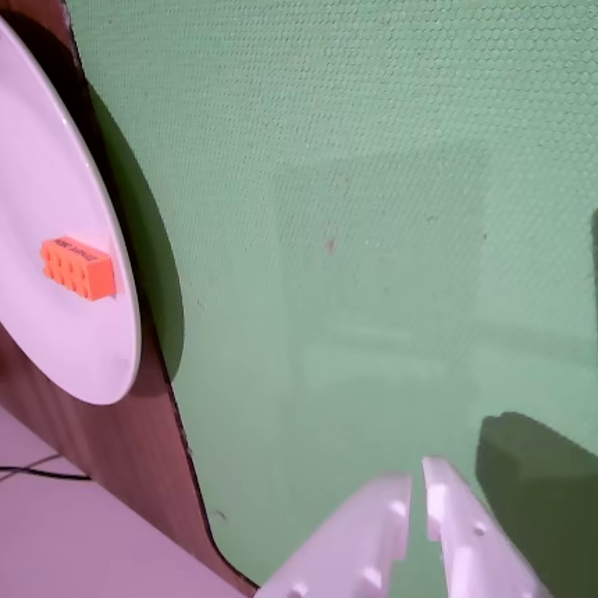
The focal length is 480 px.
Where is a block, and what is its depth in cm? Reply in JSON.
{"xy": [78, 266], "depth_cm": 21.1}
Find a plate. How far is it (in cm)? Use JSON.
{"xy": [22, 145], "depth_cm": 22.8}
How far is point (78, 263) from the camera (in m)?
0.21
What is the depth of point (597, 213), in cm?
9.5
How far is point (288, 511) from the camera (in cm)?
21.8
